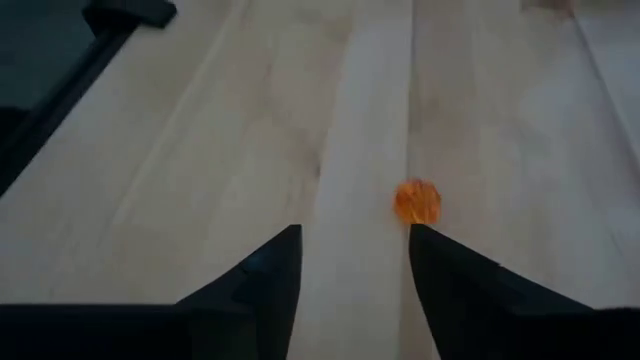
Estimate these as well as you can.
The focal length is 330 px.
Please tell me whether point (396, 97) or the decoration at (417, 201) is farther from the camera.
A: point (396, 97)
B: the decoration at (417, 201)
A
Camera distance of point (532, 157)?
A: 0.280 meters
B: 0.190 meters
B
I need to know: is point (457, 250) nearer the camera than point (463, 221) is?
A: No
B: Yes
B
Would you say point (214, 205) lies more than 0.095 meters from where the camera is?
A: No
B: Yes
B
